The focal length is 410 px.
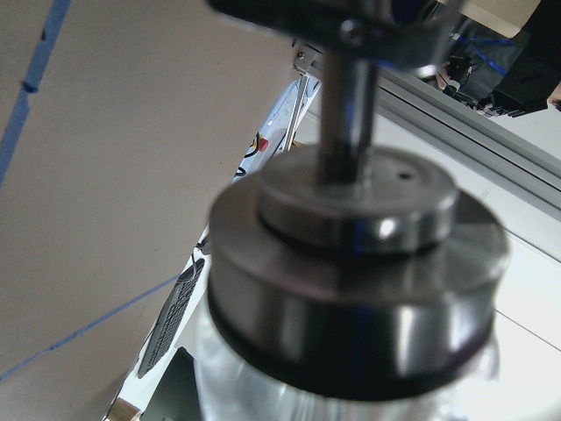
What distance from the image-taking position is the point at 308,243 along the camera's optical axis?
0.200m

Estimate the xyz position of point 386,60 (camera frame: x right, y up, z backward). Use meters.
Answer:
(0.045, 0.064, -0.175)

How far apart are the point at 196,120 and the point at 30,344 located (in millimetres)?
259

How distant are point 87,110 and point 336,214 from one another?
181 millimetres

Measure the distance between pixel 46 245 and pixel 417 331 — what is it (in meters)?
0.269

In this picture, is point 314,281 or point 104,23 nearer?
point 314,281

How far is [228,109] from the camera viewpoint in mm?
460

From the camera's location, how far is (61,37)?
0.215 m

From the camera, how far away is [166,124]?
361 mm

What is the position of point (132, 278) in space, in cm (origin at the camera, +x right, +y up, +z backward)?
(-18.2, -8.5, -49.6)

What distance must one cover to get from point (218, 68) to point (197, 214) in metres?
0.241

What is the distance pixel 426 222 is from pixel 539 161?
0.375 m

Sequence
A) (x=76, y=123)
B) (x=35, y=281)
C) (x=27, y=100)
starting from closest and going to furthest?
(x=27, y=100) → (x=76, y=123) → (x=35, y=281)

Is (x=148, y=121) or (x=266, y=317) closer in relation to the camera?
(x=266, y=317)

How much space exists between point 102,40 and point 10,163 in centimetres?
8.9

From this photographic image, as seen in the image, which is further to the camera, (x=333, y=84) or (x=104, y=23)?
(x=104, y=23)

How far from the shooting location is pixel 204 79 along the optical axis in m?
0.375

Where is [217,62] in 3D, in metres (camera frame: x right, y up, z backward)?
(-0.059, 0.137, -0.378)

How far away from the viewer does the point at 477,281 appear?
0.244 m

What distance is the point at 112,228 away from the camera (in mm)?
383

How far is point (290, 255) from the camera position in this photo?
197 millimetres

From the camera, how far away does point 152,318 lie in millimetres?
675

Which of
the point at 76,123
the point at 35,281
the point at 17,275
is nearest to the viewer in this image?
the point at 76,123
